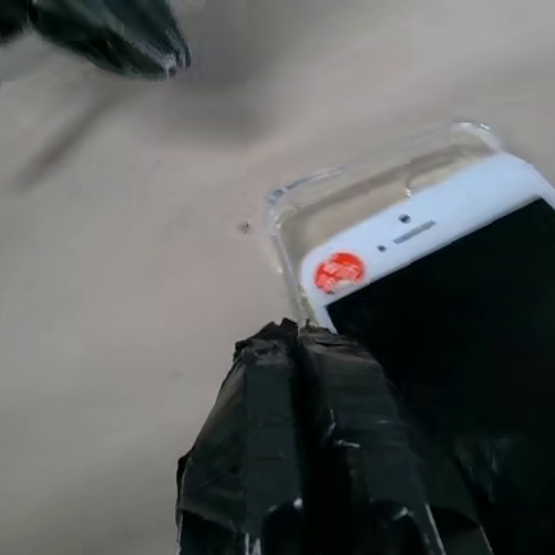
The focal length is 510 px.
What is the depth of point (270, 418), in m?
0.063
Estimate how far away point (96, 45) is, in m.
0.141
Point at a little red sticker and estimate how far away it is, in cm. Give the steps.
Position in the image: (339, 271)
Edges: (314, 279), (362, 262)
Size in pixels = √((362 − 314)² + (279 − 262)²) = 51 px
Physical size ≈ 1.2 cm
Distance = focal length × physical size ÷ size in pixels = 510 × 1.2 ÷ 51 = 12.0 cm
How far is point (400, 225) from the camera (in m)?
0.123
